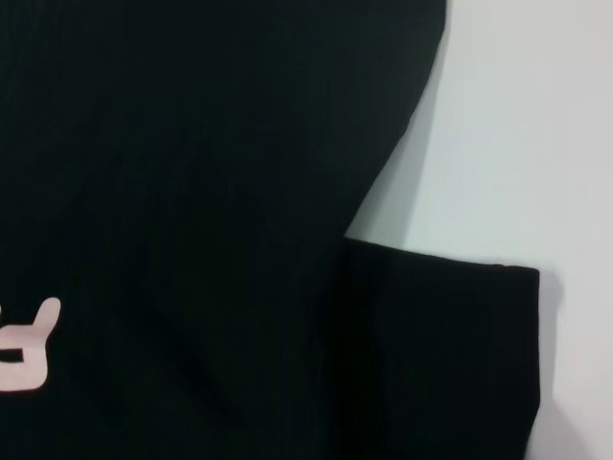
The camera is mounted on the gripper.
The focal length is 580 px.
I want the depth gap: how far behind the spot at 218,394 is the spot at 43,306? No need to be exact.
Just about 5 cm.

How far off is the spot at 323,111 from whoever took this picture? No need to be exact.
Approximately 28 cm.

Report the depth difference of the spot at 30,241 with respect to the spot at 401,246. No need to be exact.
By about 7 cm.

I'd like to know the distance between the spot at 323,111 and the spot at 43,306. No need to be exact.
Roughly 17 cm in a straight line.

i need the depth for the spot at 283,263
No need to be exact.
Maybe 25 cm.

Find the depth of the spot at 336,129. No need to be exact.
It's about 27 cm away.

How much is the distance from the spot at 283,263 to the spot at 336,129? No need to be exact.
Roughly 7 cm.

